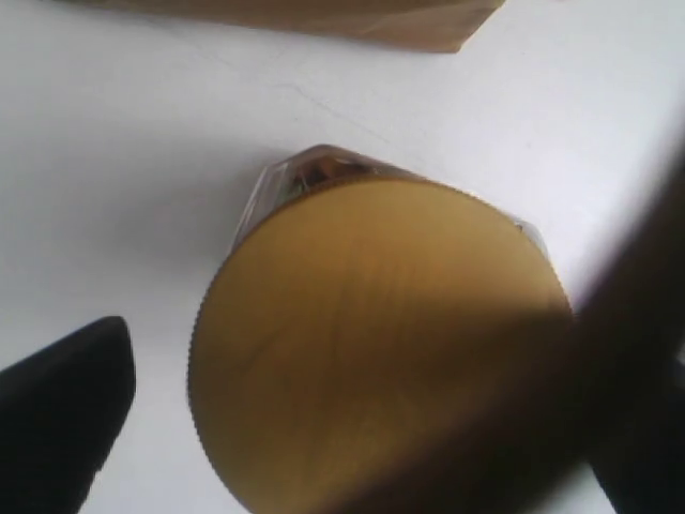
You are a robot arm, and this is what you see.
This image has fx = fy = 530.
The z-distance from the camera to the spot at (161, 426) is 11.5 inches.
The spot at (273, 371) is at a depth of 4.8 inches.
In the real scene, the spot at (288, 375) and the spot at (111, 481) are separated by 9.1 inches, point to point.
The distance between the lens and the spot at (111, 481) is 11.6 inches.
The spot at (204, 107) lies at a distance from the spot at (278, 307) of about 7.2 inches.
